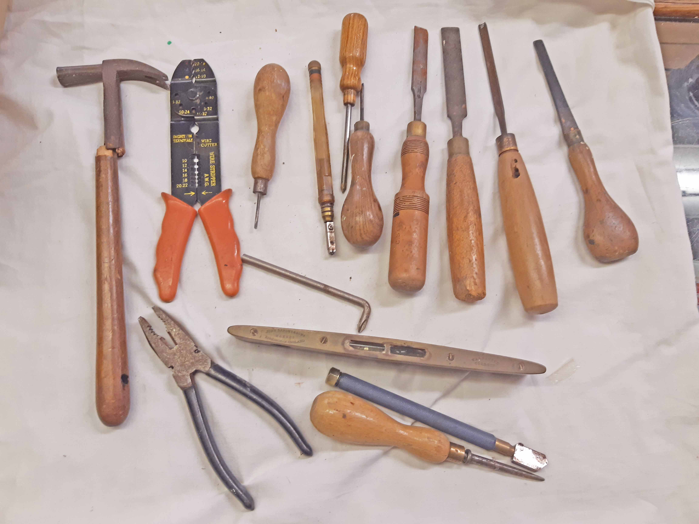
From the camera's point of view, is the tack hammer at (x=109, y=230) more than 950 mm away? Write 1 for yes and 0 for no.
0
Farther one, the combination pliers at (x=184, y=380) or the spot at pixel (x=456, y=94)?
the spot at pixel (x=456, y=94)
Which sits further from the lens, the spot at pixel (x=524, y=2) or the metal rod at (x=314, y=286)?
the spot at pixel (x=524, y=2)
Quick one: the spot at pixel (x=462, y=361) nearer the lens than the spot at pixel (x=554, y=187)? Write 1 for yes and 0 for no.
1
